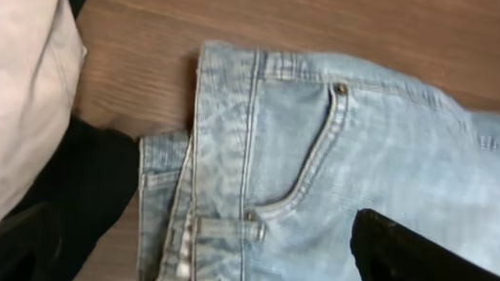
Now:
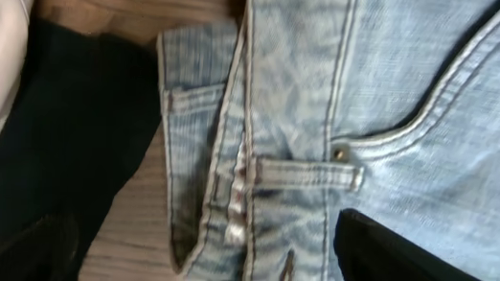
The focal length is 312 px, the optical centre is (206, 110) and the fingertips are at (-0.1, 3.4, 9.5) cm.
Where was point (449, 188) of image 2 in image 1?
[313, 239]
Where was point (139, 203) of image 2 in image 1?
[115, 248]
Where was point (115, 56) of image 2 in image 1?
[114, 143]
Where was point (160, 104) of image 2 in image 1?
[138, 181]
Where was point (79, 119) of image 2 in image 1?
[86, 182]
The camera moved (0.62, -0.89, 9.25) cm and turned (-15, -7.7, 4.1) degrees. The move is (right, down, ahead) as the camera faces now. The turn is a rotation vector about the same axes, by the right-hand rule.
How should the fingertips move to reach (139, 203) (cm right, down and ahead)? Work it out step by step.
In image 1: (115, 248)
Lens distortion: small
Corrected for the turn = (115, 248) rotated by (15, 7.7, -4.1) degrees = (170, 160)
Disparity in y = 160 − 203 = -43 px
Pixels from centre = 160 − 110 = 50 px
Depth = (focal length × move down − pixels from centre × move ahead) ÷ disparity = (312 × (-0.89) − 50 × 9.25) ÷ (-43) = (-277.68 − 462.5) ÷ (-43) = -740.18 ÷ (-43) = 17.2 cm
Right of the camera = (x − centre x) × depth ÷ focal length = (139 − 206) × 17.2 ÷ 312 = -3.7 cm
Down from the camera = (y − centre y) × depth ÷ focal length = (203 − 110) × 17.2 ÷ 312 = 5.1 cm
From the fingertips = (right, down, depth) − fingertips = (-3.7, 5.1, 17.2) − (-0.1, 3.4, 9.5) = (-3.6, 1.7, 7.7) cm
Between the fingers? no
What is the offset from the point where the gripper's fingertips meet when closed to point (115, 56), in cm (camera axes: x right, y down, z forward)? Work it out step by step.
In image 1: (114, 143)
Lens distortion: small
Corrected for the turn = (114, 143) rotated by (15, 7.7, -4.1) degrees = (158, 66)
Disparity in x = 158 − 115 = 43 px
Pixels from centre = 158 − 206 = -48 px
Depth = (focal length × move right − pixels from centre × move ahead) ÷ disparity = (312 × 0.62 − (-48) × 9.25) ÷ 43 = (193.44 − (-444)) ÷ 43 = 637.44 ÷ 43 = 14.8 cm
Right of the camera = (x − centre x) × depth ÷ focal length = (115 − 206) × 14.8 ÷ 312 = -4.3 cm
Down from the camera = (y − centre y) × depth ÷ focal length = (56 − 110) × 14.8 ÷ 312 = -2.6 cm
From the fingertips = (right, down, depth) − fingertips = (-4.3, -2.6, 14.8) − (-0.1, 3.4, 9.5) = (-4.2, -6.0, 5.3) cm
Between the fingers? no
